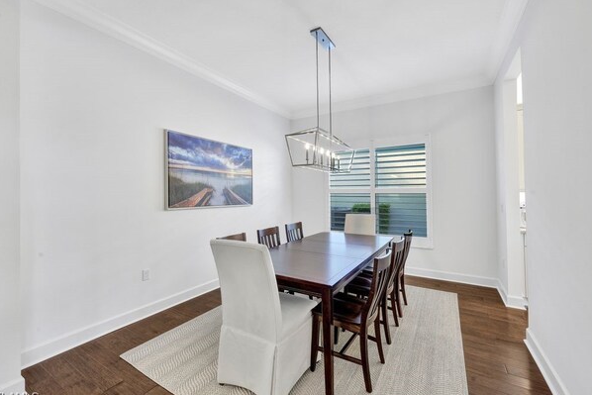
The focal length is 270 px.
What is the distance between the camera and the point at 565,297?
1565 millimetres

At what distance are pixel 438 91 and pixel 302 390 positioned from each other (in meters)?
4.07

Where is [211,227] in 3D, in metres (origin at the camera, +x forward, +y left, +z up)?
(3.49, 1.12, -0.39)

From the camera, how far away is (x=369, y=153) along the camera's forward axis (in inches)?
175

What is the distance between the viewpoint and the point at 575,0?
1338 millimetres

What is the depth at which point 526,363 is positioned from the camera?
2010 millimetres

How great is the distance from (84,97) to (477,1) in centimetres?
339

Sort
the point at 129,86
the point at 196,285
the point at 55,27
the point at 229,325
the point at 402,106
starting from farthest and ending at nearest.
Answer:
the point at 402,106, the point at 196,285, the point at 129,86, the point at 55,27, the point at 229,325

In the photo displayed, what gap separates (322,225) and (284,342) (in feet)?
11.1

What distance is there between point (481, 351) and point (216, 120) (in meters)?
3.67

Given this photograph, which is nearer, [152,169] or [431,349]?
[431,349]

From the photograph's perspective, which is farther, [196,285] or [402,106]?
[402,106]

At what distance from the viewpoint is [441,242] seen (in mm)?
3947

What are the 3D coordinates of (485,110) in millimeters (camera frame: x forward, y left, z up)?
(3663, -2550, 1178)

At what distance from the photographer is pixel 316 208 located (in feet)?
16.3

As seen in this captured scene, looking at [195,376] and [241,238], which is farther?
[241,238]

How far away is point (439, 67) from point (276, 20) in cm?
223

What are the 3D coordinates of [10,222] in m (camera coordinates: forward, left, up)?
(1.63, 1.79, -0.15)

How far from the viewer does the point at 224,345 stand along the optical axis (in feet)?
5.71

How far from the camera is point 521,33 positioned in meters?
2.27

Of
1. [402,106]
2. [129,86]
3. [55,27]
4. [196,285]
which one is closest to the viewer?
[55,27]

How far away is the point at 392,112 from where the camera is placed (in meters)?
4.26

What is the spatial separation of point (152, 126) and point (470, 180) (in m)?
4.07
